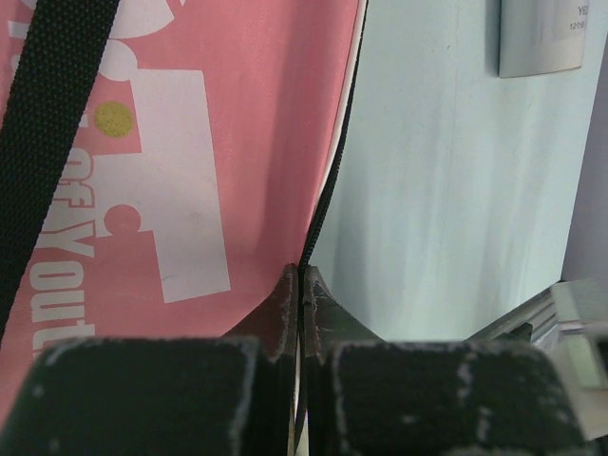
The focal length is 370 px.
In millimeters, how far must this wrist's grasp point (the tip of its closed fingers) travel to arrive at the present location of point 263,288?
20

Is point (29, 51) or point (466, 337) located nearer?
point (29, 51)

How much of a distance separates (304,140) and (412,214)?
0.181m

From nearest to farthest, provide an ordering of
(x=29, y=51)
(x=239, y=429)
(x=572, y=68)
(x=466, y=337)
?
(x=239, y=429) → (x=29, y=51) → (x=572, y=68) → (x=466, y=337)

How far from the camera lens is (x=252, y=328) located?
85 millimetres

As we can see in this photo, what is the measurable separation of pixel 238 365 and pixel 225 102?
126mm

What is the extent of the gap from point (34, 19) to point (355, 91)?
6.97 inches

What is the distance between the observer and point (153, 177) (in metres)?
0.132

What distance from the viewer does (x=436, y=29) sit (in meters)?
0.287

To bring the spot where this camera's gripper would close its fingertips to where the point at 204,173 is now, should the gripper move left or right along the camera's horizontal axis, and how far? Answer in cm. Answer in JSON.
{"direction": "left", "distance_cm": 3.7}

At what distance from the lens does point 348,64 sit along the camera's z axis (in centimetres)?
15.4

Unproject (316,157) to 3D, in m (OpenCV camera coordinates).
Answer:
(0.005, -0.029, 0.156)

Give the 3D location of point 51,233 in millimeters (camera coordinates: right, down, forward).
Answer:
(-81, 3, 117)

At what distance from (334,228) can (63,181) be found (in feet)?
0.547

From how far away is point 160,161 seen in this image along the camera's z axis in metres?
0.132

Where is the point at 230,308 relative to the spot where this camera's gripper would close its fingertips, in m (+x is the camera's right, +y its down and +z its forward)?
(-0.029, 0.017, 0.003)

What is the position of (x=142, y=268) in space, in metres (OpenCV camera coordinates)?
(-0.060, 0.016, 0.134)

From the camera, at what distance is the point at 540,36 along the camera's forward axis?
0.314 meters

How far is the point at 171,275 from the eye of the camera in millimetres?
140

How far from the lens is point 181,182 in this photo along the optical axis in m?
0.138

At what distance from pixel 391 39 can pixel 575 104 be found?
0.435 m

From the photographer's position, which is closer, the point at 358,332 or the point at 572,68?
the point at 358,332

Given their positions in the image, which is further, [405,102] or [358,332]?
[405,102]

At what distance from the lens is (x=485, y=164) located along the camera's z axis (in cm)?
38.3

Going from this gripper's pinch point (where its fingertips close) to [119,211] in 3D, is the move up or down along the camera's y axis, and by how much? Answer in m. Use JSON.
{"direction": "up", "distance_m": 0.023}

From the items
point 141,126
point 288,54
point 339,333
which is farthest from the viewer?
point 288,54

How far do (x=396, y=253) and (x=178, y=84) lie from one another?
225mm
